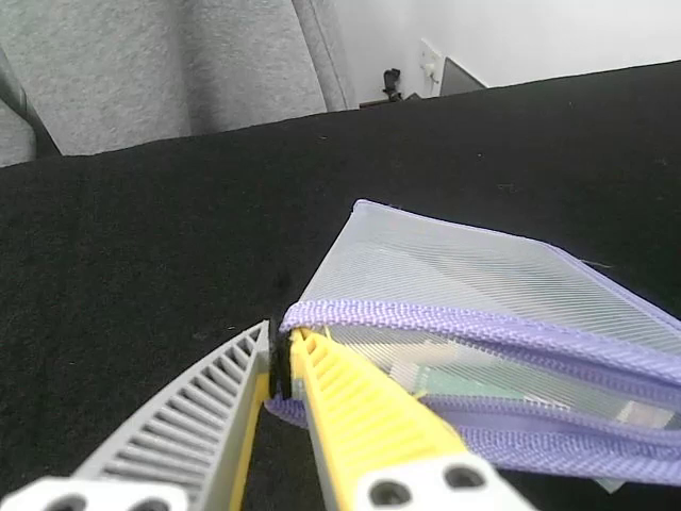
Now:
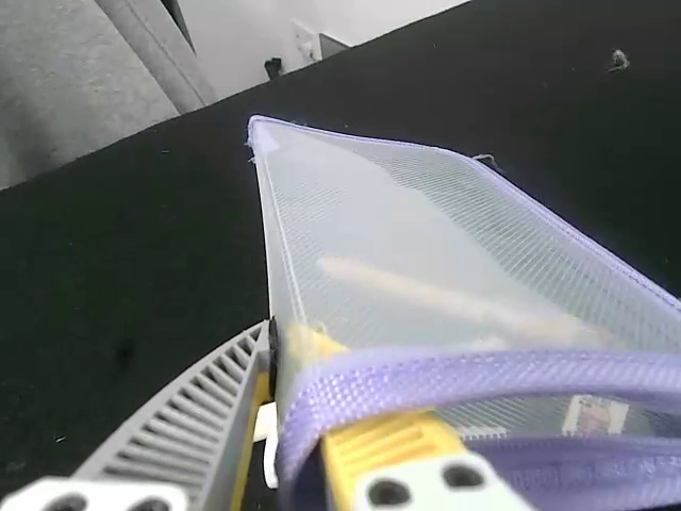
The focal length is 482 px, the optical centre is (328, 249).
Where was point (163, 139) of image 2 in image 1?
[331, 129]
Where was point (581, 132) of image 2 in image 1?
out of view
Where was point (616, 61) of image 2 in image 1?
out of view
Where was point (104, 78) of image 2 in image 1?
[277, 64]
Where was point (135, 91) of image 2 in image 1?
[298, 80]
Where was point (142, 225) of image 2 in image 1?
[305, 192]
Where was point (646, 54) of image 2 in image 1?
out of view
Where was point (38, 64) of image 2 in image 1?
[231, 41]
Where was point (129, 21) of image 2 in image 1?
[310, 22]
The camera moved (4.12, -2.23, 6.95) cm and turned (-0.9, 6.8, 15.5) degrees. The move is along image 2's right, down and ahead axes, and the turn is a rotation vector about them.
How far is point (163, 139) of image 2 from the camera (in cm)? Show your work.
In image 1: (331, 129)
Lens distortion: small
Corrected for the turn = (331, 129) rotated by (0.9, -6.8, -15.5) degrees = (240, 131)
Parallax in x = 240 - 163 = 77 px
Pixels from centre = 240 - 328 = -88 px
Depth = (focal length * move right - pixels from centre * move ahead) / parallax = (482 * 4.12 - (-88) * 6.95) / 77 = (1985.84 - (-611.6)) / 77 = 2597.44 / 77 = 33.7 cm
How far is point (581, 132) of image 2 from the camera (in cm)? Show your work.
In image 1: out of view, so can't triangulate
Depth: about 28.8 cm
